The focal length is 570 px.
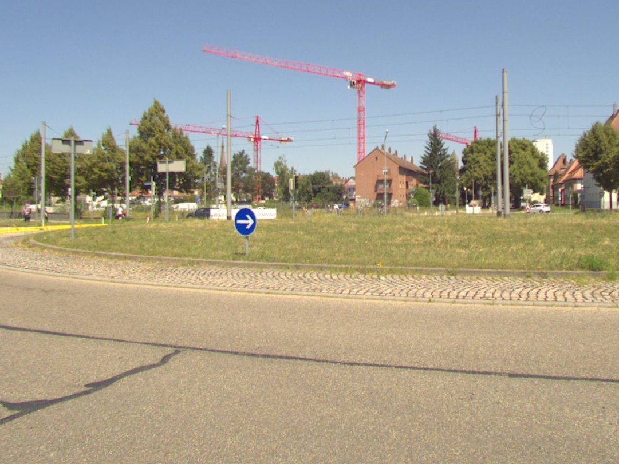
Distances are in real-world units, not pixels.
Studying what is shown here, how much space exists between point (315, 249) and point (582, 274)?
6.28m

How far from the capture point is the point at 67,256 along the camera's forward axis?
15004 mm

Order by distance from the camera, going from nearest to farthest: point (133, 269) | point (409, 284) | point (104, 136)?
point (409, 284) → point (133, 269) → point (104, 136)

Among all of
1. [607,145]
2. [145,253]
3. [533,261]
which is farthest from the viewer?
[607,145]

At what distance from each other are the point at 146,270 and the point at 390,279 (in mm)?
5042

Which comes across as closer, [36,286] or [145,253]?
[36,286]

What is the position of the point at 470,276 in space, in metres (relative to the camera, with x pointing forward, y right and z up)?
(9.44, 2.67, -0.70)

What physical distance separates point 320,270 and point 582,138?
7316cm

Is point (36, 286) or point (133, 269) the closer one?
point (36, 286)

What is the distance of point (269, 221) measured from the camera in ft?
181

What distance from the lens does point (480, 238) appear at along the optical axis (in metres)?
15.8

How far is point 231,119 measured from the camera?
38174 mm

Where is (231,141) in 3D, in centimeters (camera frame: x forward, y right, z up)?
(3815, -524, 593)

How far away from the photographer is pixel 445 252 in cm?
1266

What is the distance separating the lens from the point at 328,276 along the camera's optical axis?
32.6 ft

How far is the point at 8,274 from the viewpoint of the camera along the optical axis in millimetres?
12423

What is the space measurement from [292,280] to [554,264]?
461 centimetres

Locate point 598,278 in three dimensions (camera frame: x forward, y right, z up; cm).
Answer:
(892, 457, -72)

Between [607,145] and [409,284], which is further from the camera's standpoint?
[607,145]

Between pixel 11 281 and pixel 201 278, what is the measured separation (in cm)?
385

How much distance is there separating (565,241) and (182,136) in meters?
65.5

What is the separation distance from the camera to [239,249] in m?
14.4

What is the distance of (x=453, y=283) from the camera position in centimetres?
913
